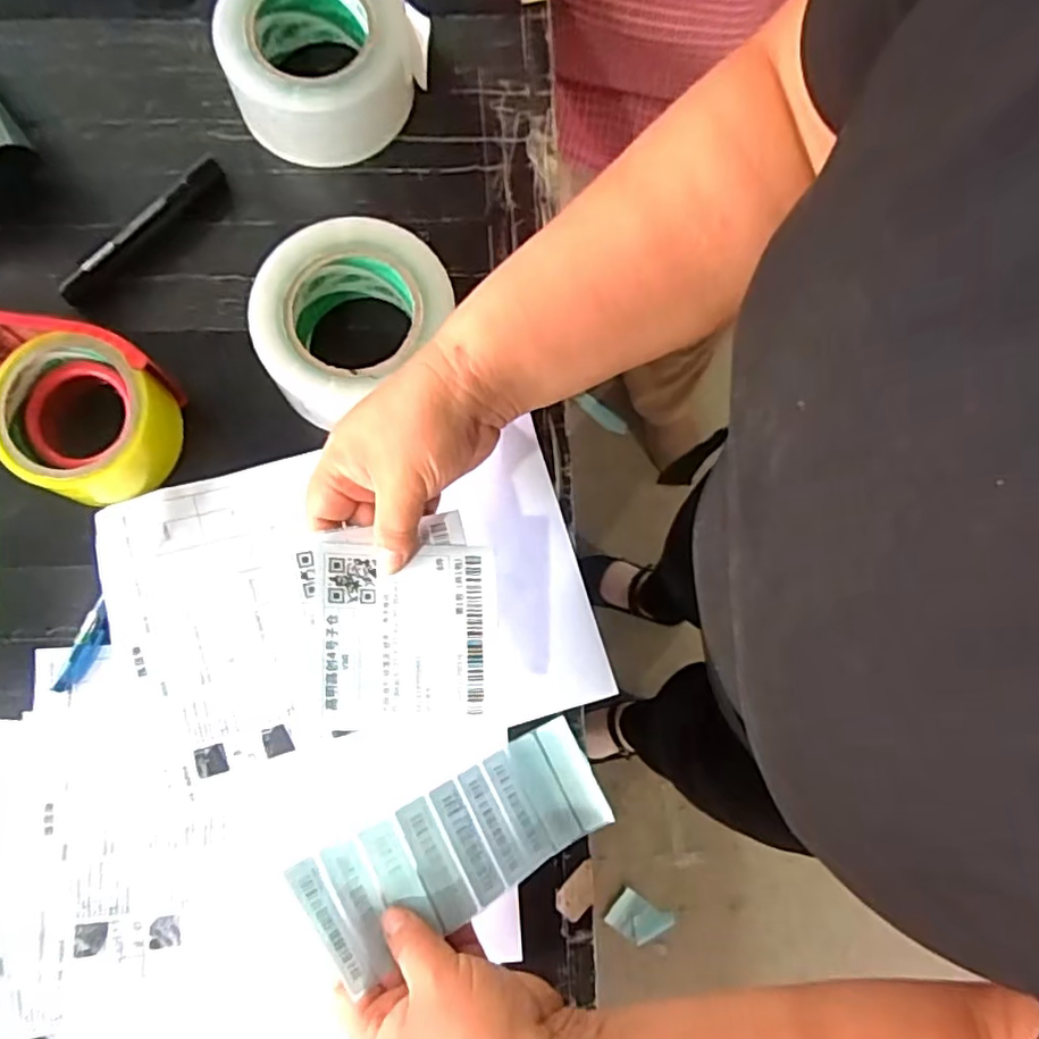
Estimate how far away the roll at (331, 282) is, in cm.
44.0
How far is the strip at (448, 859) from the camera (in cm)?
39.1
